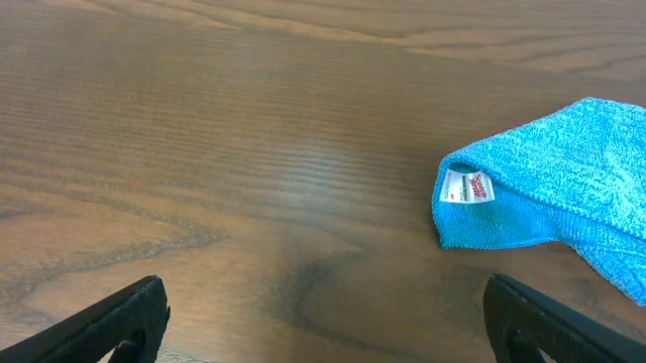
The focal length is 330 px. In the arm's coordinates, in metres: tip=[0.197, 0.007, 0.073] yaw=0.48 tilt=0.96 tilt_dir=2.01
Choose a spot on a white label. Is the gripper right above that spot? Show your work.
White label: at (467, 187)
Going straight down, the gripper lands at: (309, 330)
Gap right in the image ≈ 0.093 m
Gap up in the image ≈ 0.080 m
Image right, in the arm's axes = (cos(yaw), sin(yaw)) = (cos(0.48), sin(0.48)) = (0.887, 0.462)
Image up, in the arm's axes = (-sin(yaw), cos(yaw)) = (-0.462, 0.887)
Move = gap right × image right + gap up × image up = 0.093 × (0.887, 0.462) + 0.080 × (-0.462, 0.887) = (0.046, 0.114) m
New position = tip + move = (0.197, 0.007) + (0.046, 0.114) = (0.243, 0.121) m
Length of the move = √(0.046² + 0.114²) = 0.123 m
Lined up (within 0.02 m)? 0.123 ≥ 0.02, so no
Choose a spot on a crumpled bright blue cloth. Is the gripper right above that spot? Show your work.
Crumpled bright blue cloth: at (565, 202)
Going straight down, the gripper lands at: (309, 330)
Gap right in the image ≈ 0.137 m
Gap up in the image ≈ 0.063 m
Image right, in the arm's axes = (cos(yaw), sin(yaw)) = (cos(0.48), sin(0.48)) = (0.887, 0.462)
Image up, in the arm's axes = (-sin(yaw), cos(yaw)) = (-0.462, 0.887)
Move = gap right × image right + gap up × image up = 0.137 × (0.887, 0.462) + 0.063 × (-0.462, 0.887) = (0.092, 0.119) m
New position = tip + move = (0.197, 0.007) + (0.092, 0.119) = (0.289, 0.126) m
Length of the move = √(0.092² + 0.119²) = 0.150 m
Lined up (within 0.02 m)? 0.150 ≥ 0.02, so no
